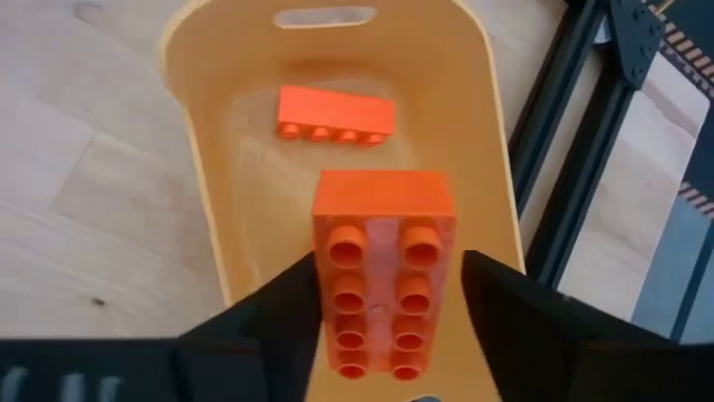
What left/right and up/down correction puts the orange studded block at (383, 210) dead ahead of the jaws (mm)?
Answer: Left by 5 millimeters, up by 25 millimeters.
